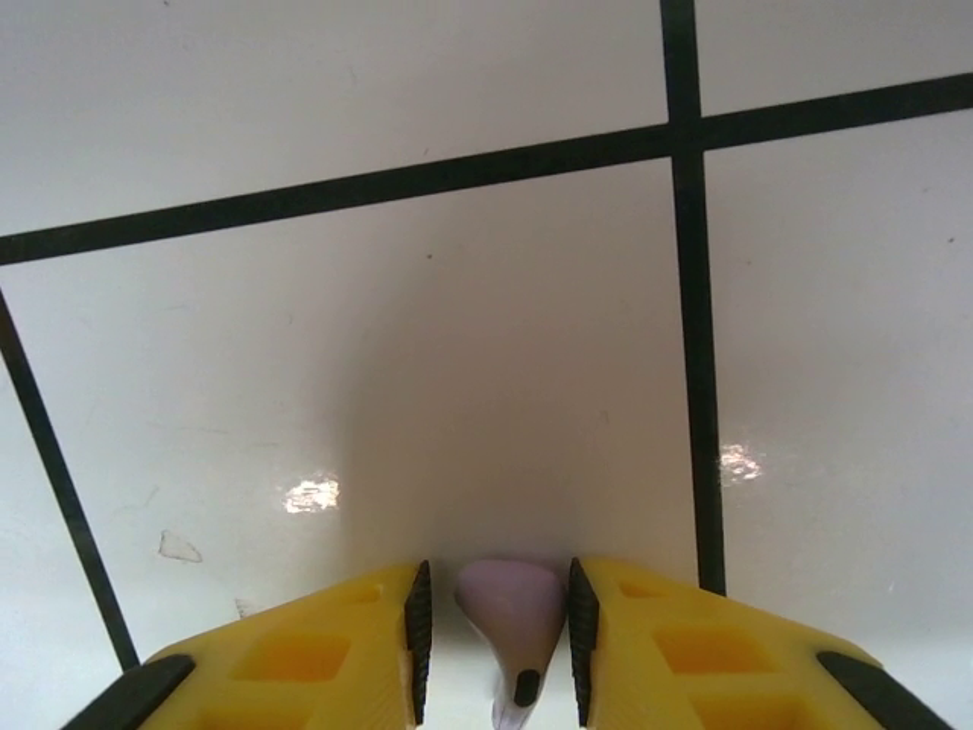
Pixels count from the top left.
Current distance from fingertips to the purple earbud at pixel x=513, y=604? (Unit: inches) 0.2in
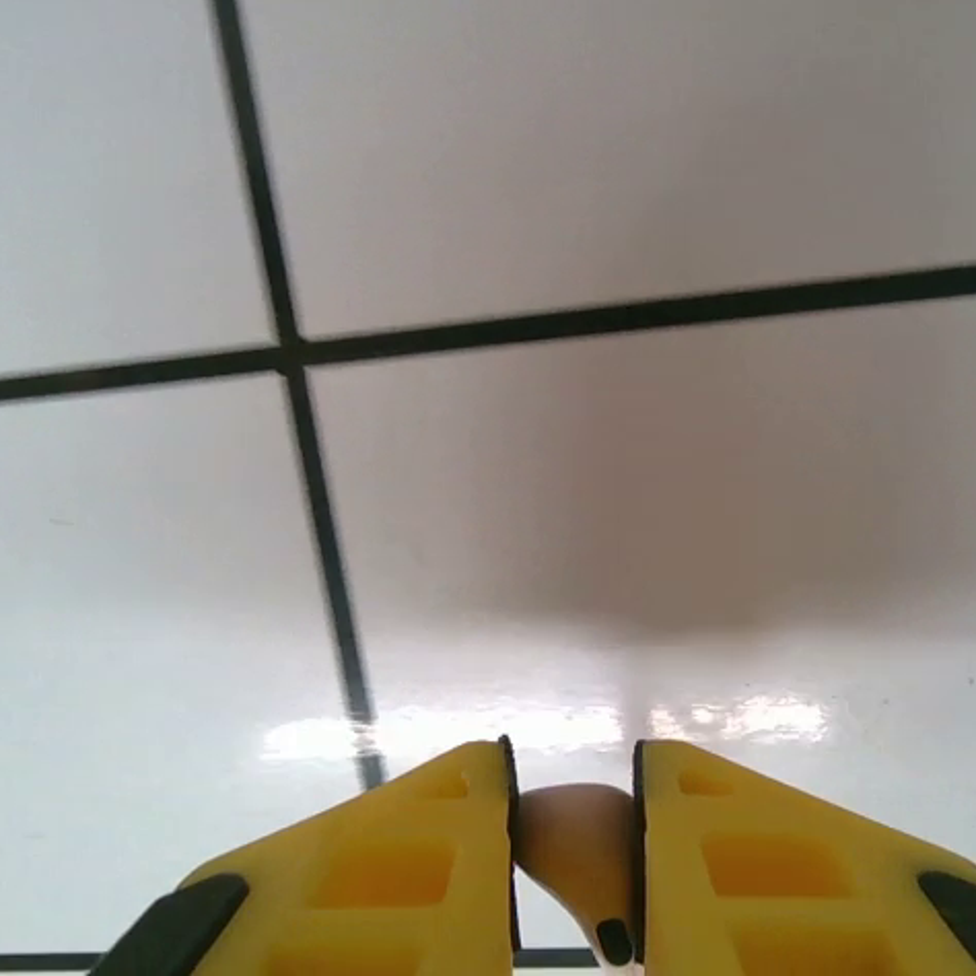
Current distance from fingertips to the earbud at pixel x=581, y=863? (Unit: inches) 0.3in
